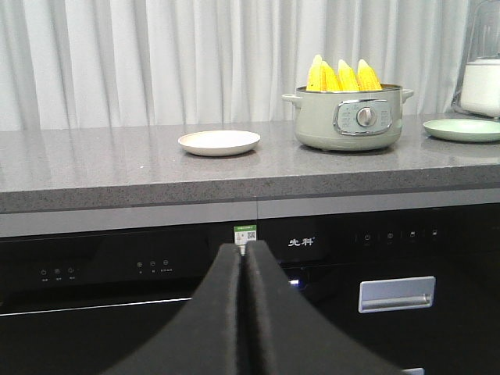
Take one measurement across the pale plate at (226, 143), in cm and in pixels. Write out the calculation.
True size: about 18.5 cm
Edge pixels: (179, 143), (256, 143)
Size in pixels = 256 - 179 = 77 px
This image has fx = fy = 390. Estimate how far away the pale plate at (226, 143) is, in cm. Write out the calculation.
Distance from the camera = focal length * true size / size in pixels = 390 * 18.5 / 77 = 93.7 cm
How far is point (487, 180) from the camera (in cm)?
75.4
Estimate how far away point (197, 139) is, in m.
0.996
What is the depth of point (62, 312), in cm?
73.8
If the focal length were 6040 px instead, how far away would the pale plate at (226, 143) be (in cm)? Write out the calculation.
Distance from the camera = focal length * true size / size in pixels = 6040 * 18.5 / 77 = 1451.2 cm
